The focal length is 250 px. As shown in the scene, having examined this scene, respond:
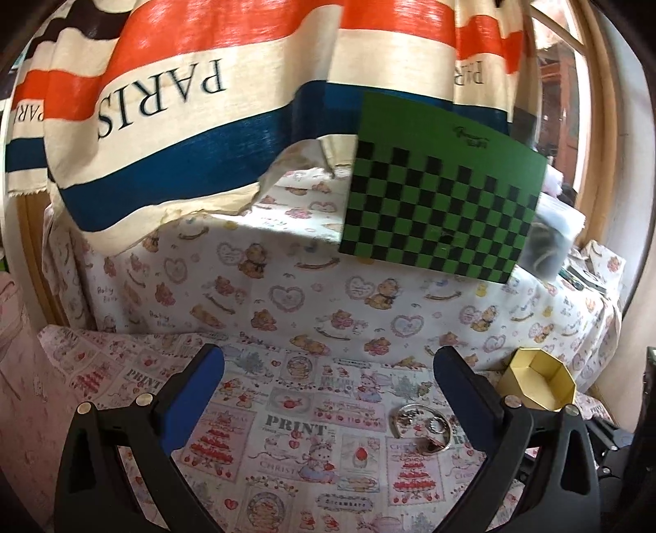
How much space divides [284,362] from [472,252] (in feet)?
0.748

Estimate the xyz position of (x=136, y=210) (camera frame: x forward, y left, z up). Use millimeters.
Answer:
(196, 192, 64)

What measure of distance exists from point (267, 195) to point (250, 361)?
0.212 m

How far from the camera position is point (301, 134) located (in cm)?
17.7

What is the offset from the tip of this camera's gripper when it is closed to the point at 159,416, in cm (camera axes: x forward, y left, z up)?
(-7.5, 5.1, -0.9)

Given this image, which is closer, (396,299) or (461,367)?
(461,367)

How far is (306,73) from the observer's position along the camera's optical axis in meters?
0.150

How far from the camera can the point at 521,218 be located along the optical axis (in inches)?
6.82

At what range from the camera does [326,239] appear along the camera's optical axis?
0.231m

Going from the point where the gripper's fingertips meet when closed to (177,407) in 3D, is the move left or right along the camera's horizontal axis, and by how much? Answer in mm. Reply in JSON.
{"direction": "left", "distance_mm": 48}

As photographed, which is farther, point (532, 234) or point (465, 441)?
point (532, 234)

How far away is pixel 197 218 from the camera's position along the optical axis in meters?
0.236

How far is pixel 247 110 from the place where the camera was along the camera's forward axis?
18.9 cm

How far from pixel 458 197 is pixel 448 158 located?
3.3cm

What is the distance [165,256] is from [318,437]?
0.249 meters

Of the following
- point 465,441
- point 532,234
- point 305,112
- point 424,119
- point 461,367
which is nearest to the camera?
point 461,367

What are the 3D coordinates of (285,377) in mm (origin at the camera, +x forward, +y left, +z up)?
(253, 43, -112)

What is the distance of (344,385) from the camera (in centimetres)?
25.2

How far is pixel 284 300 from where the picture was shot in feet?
0.851

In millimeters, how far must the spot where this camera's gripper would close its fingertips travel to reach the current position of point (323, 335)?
149

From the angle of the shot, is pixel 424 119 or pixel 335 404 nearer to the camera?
pixel 424 119

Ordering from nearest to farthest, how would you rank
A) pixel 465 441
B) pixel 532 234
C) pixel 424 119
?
pixel 424 119
pixel 465 441
pixel 532 234

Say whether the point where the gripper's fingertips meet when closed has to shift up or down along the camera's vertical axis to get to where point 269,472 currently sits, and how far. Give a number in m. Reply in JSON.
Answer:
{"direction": "down", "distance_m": 0.125}

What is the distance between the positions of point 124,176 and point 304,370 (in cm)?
26.7

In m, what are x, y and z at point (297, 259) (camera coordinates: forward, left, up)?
(0.238, 0.028, 0.014)

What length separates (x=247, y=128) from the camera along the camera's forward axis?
19.7 cm

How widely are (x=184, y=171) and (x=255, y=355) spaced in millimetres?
210
